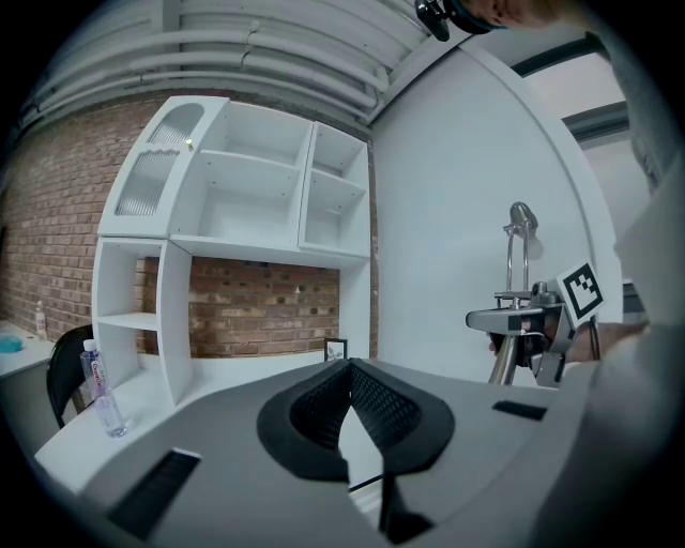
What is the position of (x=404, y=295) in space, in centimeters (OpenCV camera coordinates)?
(33.0, 11.4, 87.2)

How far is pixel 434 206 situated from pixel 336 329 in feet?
2.75

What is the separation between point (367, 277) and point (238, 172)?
669 mm

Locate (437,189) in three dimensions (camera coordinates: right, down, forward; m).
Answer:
(0.471, -0.440, 0.706)

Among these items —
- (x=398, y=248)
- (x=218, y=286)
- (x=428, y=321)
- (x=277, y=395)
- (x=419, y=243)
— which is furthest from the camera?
(x=398, y=248)

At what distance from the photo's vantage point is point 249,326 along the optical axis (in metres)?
0.66

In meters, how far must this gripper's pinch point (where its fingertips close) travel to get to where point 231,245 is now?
0.49

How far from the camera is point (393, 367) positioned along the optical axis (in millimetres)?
91

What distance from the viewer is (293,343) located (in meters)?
0.76

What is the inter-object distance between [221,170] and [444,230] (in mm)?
988

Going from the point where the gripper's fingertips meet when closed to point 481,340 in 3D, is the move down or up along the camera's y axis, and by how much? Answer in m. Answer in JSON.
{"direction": "down", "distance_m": 0.205}

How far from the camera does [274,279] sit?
0.74 metres

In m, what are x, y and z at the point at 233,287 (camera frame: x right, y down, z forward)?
(-0.501, 0.053, 0.646)

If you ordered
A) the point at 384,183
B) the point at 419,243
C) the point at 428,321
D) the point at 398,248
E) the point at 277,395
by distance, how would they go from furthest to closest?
the point at 384,183
the point at 398,248
the point at 419,243
the point at 428,321
the point at 277,395

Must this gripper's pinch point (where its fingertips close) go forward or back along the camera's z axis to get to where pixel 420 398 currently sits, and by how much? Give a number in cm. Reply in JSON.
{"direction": "back", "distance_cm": 5.4}

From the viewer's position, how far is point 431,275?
73.2 centimetres

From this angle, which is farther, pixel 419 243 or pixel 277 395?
pixel 419 243

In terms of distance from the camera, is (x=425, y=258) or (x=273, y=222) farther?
(x=425, y=258)

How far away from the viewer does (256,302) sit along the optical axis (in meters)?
0.69

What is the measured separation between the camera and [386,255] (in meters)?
1.01

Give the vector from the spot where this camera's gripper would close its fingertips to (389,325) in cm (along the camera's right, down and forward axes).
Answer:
(26.3, 25.7, 84.3)

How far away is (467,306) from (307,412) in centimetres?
73.6

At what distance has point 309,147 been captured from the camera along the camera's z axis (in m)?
0.55

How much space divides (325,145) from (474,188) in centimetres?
73.9

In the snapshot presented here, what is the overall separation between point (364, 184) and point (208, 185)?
702 millimetres

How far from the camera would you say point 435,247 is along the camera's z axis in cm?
72.2
